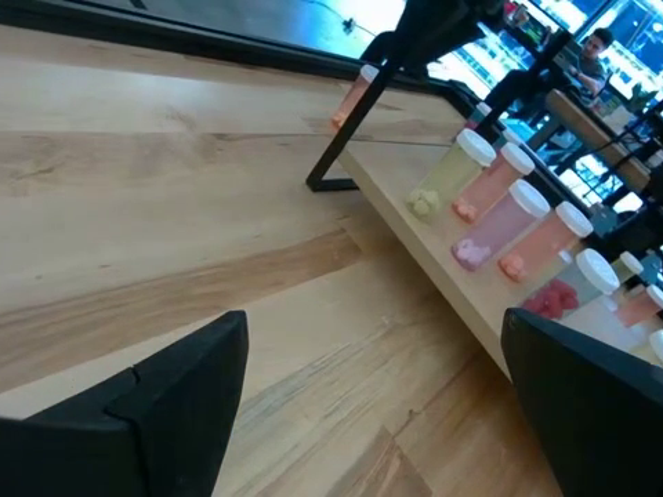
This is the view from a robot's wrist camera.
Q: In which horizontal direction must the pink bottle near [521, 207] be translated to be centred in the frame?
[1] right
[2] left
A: 2
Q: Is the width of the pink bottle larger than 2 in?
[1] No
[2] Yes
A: 1
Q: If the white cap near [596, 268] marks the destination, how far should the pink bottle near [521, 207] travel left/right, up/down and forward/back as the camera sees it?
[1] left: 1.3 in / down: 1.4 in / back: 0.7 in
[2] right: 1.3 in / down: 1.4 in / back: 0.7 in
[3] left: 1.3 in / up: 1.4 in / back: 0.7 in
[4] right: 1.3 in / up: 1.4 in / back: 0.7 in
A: 2
